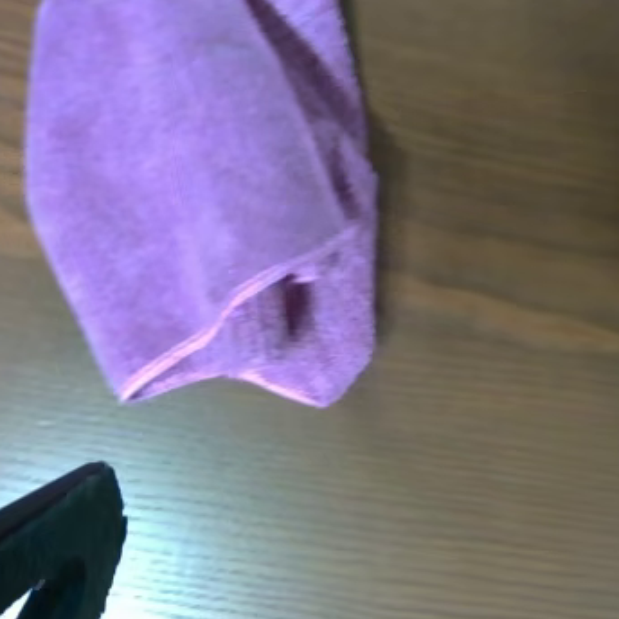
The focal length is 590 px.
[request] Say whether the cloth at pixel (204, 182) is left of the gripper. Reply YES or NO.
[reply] YES
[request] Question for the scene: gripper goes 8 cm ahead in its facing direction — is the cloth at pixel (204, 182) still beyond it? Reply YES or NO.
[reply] YES
